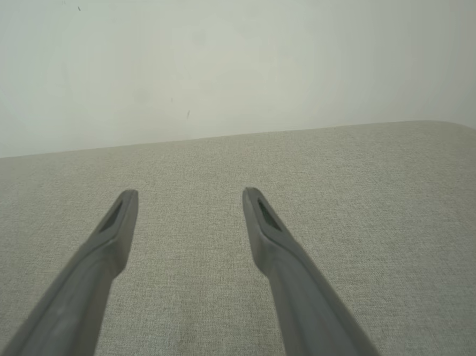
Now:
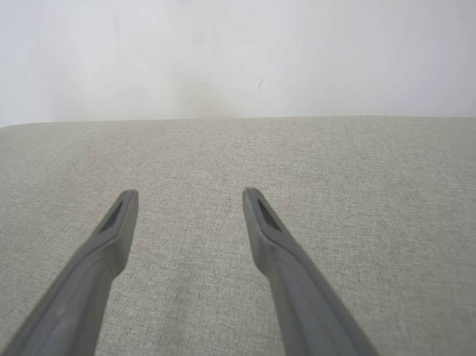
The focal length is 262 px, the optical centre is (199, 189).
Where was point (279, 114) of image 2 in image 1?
[205, 136]
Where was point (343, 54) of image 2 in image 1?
[243, 89]
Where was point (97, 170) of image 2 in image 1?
[60, 188]
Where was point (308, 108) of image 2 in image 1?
[225, 130]
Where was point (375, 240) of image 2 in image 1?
[238, 205]
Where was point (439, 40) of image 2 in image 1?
[305, 76]
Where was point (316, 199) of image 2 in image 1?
[209, 188]
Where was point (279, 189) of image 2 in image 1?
[189, 185]
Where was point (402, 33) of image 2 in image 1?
[280, 72]
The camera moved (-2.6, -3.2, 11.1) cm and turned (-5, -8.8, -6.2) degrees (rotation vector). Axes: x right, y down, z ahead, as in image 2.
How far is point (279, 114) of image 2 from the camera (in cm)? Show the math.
Same point in image 1: (205, 136)
Lens distortion: small
Corrected for the turn = (205, 136) rotated by (5, 8.8, 6.2) degrees = (253, 114)
Disparity in x = 253 - 279 = -26 px
Pixels from centre = 253 - 199 = 54 px
Depth = (focal length · move right - pixels from centre · move ahead) / disparity = (262 · (-2.6) - 54 · 11.1) / (-26) = (-681.2 - 599.4) / (-26) = -1280.6 / (-26) = 49.3 cm
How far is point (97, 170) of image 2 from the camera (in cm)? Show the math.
Same point in image 1: (60, 188)
Lens distortion: small
Corrected for the turn = (60, 188) rotated by (5, 8.8, 6.2) degrees = (109, 154)
Disparity in y = 154 - 170 = -16 px
Pixels from centre = 154 - 189 = -35 px
Depth = (focal length · move down - pixels from centre · move ahead) / disparity = (262 · (-3.2) - (-35) · 11.1) / (-16) = (-838.4 - (-388.5)) / (-16) = -449.9 / (-16) = 28.1 cm
